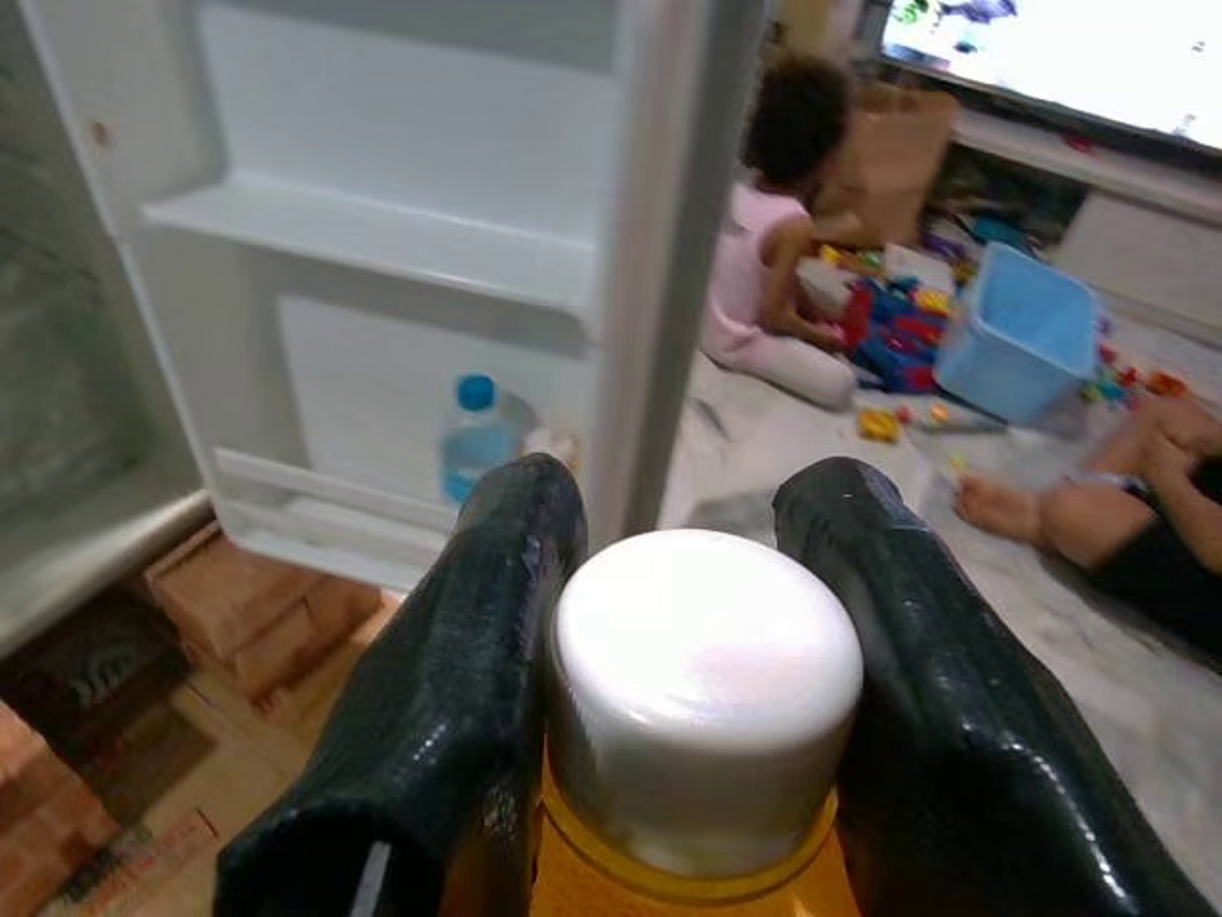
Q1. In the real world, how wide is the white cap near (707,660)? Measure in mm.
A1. About 26 mm.

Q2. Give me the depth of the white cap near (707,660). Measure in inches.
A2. The depth is 2.6 in.

